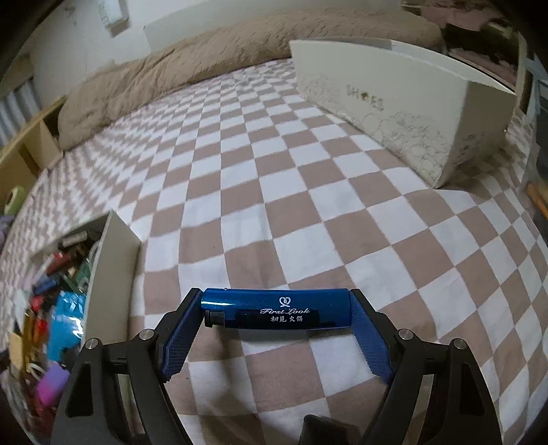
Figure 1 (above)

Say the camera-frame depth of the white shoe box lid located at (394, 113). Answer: around 14.7 cm
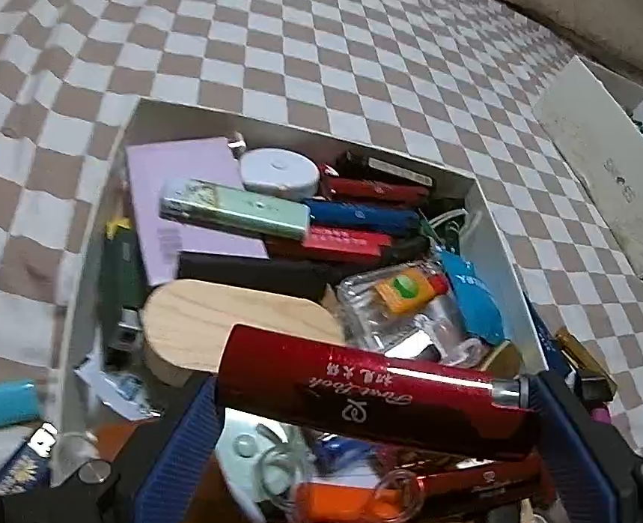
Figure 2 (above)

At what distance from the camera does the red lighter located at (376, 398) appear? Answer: around 10.6 cm
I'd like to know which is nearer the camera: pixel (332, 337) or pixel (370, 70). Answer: pixel (332, 337)
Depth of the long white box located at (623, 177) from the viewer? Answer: around 47.2 cm
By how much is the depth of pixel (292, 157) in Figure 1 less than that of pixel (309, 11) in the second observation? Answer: 30.2 cm
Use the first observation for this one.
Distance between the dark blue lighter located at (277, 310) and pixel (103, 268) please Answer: around 12.4 cm
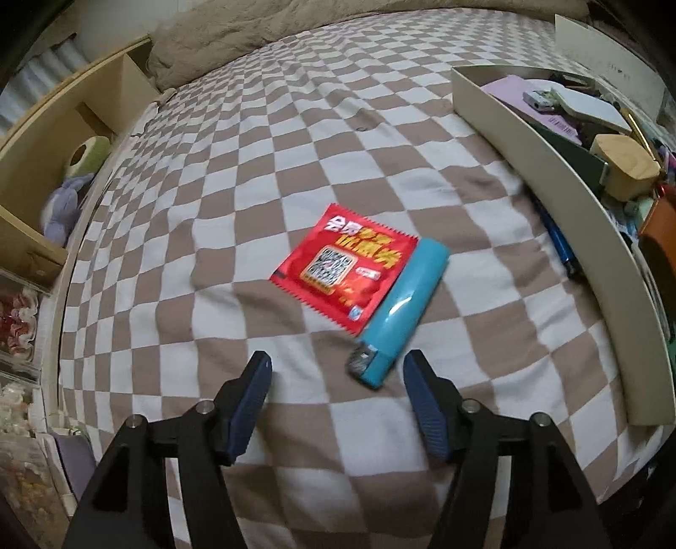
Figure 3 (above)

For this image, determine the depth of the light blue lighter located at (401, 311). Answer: around 11.8 cm
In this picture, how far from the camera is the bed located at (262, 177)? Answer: around 20.1 cm
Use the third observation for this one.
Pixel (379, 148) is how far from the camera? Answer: around 18.5 cm
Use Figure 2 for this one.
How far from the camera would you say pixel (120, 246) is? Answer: around 20.4 cm
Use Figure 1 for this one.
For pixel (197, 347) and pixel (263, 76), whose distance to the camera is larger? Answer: pixel (263, 76)
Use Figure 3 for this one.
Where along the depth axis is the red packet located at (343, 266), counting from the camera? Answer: around 14.1 cm
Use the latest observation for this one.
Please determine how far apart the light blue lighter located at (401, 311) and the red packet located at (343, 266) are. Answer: around 4.2 cm
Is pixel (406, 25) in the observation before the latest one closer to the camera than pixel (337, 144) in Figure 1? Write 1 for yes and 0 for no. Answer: 0
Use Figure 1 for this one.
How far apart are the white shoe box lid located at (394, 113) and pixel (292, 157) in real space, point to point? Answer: around 11.0 cm
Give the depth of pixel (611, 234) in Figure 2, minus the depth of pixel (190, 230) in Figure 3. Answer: 29.8 cm
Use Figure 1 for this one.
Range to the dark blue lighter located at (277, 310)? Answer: around 9.8 cm
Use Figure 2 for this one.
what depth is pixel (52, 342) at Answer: around 20.6 cm
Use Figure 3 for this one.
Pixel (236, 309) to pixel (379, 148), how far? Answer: around 16.1 cm
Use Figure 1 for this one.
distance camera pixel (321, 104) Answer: around 25.1 cm
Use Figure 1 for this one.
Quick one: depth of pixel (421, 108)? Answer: around 11.6 cm
